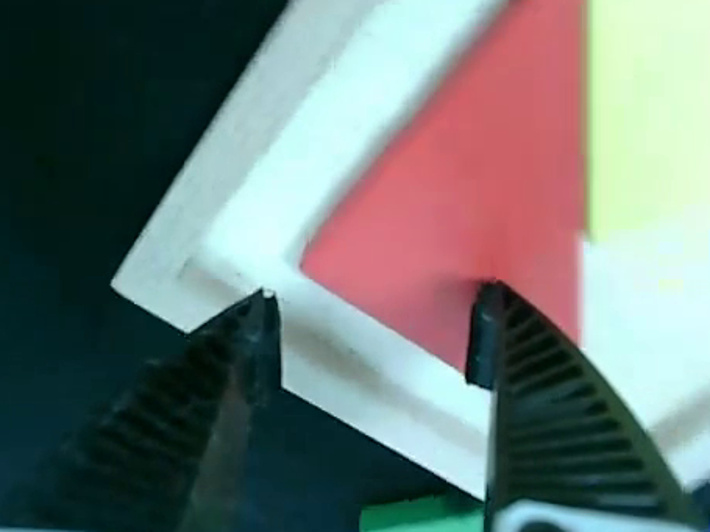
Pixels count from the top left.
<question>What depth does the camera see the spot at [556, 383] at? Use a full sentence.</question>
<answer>Seen from the camera, the spot at [556, 383] lies at a depth of 105 mm.</answer>
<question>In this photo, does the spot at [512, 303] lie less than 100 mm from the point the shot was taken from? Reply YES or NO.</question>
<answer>NO</answer>
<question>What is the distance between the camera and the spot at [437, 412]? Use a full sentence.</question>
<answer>The range from the camera to the spot at [437, 412] is 160 mm.</answer>
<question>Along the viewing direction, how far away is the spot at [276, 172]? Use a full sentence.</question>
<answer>Looking through the camera, the spot at [276, 172] is about 128 mm away.</answer>
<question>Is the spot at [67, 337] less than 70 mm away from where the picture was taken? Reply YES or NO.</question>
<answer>NO</answer>
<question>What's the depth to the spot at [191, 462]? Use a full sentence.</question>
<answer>The photo places the spot at [191, 462] at a depth of 92 mm.</answer>
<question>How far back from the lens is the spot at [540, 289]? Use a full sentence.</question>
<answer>The camera sees the spot at [540, 289] at a depth of 138 mm.</answer>
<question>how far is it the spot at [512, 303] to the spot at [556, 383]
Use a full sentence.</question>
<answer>The straight-line distance between the spot at [512, 303] and the spot at [556, 383] is 21 mm.</answer>
